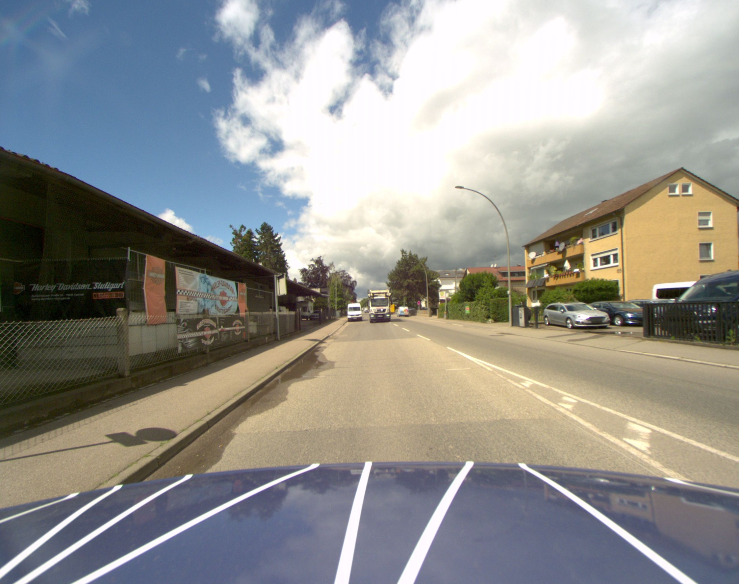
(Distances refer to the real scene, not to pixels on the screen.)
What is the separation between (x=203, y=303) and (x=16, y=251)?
505 cm

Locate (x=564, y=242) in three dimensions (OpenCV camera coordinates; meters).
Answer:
(20.55, -5.07, 32.14)

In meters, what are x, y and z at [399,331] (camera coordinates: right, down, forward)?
(2.12, 2.85, 21.03)

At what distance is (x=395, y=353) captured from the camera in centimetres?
1103

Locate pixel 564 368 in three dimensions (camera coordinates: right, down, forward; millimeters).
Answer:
(5109, 2018, 7739)

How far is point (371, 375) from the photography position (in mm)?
7480

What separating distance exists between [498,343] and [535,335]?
4536 millimetres

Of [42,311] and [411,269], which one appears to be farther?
[411,269]

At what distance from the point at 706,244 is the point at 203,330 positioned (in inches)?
1498

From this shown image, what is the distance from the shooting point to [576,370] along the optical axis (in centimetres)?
738

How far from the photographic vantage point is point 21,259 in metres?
8.82

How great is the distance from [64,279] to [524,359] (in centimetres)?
1193

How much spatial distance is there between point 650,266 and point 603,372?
25.9 meters

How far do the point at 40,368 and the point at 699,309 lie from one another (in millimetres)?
18275

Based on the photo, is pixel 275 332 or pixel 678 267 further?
pixel 678 267

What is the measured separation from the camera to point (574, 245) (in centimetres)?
3117

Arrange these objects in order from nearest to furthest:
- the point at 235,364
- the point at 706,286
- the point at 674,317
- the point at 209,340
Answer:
the point at 209,340 → the point at 235,364 → the point at 674,317 → the point at 706,286

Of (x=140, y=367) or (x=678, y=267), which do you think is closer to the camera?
(x=140, y=367)

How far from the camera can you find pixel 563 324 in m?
17.5

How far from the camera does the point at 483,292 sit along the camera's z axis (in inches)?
1025

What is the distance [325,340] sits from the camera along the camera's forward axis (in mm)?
17042

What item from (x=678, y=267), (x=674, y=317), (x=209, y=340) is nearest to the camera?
(x=209, y=340)

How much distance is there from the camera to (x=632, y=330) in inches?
611
